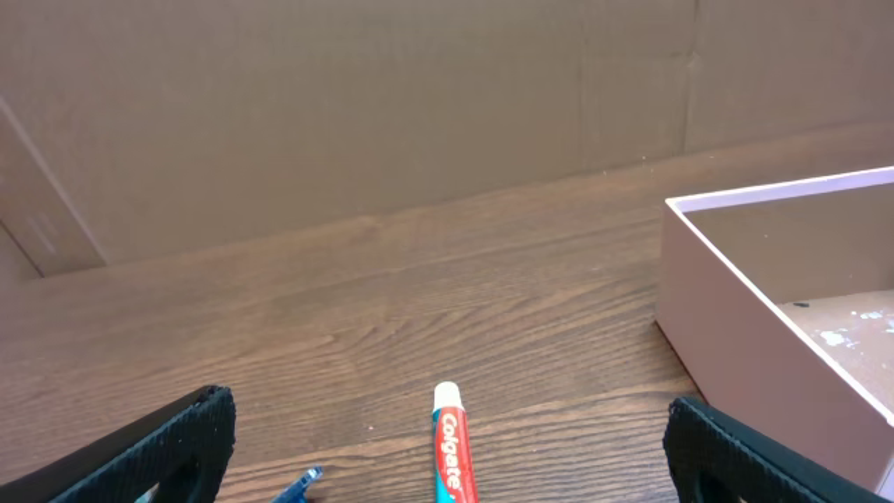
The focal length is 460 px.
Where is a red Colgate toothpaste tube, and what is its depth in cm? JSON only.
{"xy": [454, 474], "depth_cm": 24.7}
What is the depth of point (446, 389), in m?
0.30
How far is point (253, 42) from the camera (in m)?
0.49
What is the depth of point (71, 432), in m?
0.35
